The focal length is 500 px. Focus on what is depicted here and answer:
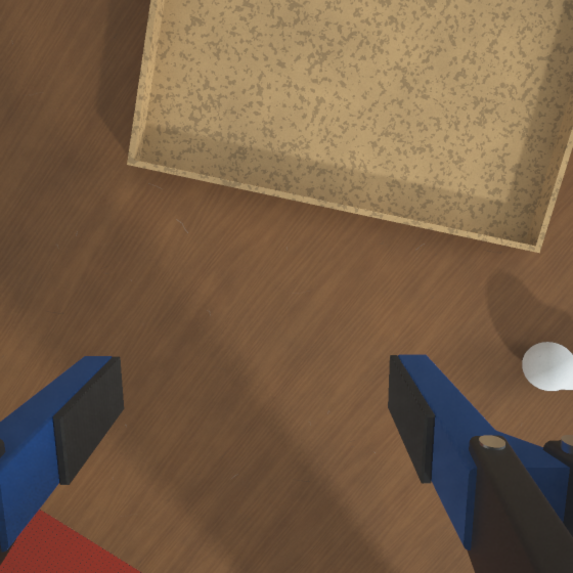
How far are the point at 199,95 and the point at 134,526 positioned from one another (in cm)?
27.5

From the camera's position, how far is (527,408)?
319 millimetres

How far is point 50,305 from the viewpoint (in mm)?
304

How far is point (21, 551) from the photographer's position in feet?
3.756

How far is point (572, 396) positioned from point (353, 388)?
5.45 inches

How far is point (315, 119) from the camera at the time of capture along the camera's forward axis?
281 mm

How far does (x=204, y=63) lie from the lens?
0.901ft

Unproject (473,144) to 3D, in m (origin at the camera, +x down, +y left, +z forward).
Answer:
(-0.080, -0.105, 0.284)

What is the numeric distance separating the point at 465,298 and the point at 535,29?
15.2 centimetres

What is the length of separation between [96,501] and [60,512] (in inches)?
0.99

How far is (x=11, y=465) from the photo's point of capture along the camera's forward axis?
9.4cm

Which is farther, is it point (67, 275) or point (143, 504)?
point (143, 504)

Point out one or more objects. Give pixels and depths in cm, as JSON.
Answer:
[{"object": "tray", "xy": [367, 106], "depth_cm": 28.0}, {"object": "bulb", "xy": [548, 366], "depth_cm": 28.6}]

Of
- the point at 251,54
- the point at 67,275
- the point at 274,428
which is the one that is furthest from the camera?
the point at 274,428

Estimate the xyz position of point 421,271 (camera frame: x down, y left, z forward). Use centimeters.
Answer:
(-0.9, -8.0, 30.1)

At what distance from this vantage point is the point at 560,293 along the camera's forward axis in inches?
11.99

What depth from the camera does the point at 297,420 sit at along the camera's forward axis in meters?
0.320

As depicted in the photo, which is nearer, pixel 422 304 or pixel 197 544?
pixel 422 304
